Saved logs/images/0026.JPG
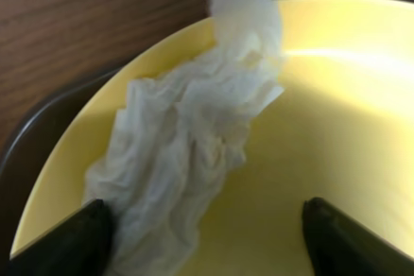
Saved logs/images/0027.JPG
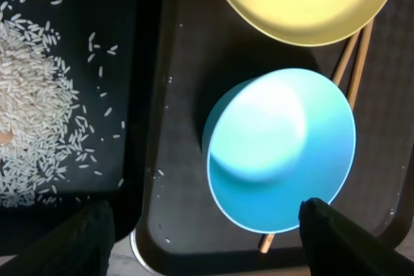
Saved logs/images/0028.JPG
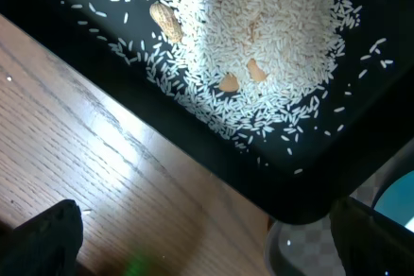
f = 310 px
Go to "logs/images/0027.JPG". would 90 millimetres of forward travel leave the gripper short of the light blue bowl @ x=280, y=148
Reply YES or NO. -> YES
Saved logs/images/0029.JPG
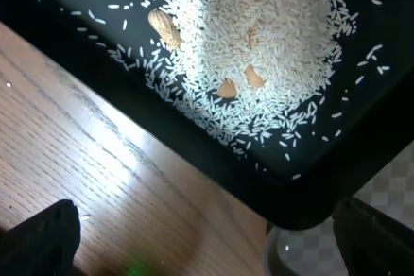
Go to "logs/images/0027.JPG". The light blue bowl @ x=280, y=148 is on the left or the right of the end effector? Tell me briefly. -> right
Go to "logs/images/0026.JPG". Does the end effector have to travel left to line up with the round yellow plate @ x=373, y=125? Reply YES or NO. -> NO
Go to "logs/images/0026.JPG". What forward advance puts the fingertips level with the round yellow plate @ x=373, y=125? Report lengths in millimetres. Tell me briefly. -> The round yellow plate @ x=373, y=125: 18 millimetres.
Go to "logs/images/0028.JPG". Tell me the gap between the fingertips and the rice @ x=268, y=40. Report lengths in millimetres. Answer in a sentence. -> I estimate 131 millimetres.
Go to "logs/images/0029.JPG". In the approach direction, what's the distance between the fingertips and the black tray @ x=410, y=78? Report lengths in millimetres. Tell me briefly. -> 121 millimetres forward.
